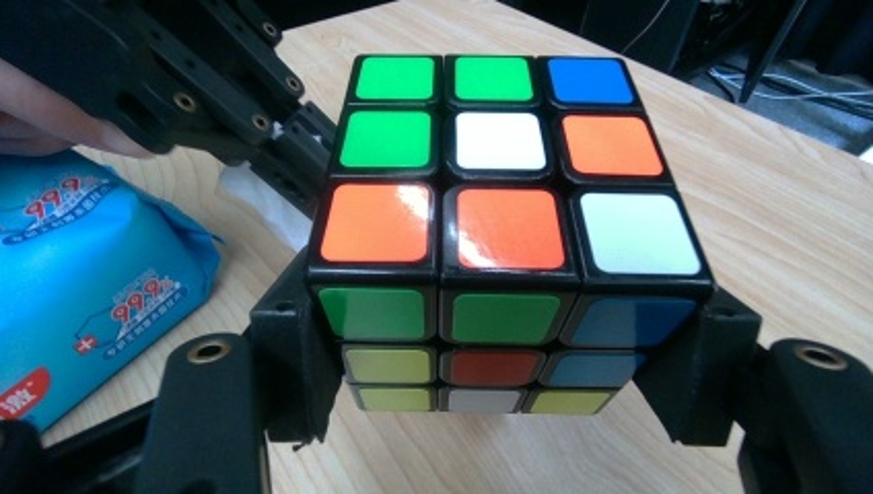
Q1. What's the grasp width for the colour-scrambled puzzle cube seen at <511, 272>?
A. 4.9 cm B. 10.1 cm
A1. A

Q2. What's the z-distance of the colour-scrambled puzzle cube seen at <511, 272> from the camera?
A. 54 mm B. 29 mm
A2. A

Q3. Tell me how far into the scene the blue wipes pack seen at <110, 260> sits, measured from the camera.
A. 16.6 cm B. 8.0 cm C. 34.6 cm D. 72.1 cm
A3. A

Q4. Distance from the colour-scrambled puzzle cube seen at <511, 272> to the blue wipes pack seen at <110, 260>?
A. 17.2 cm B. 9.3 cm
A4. A

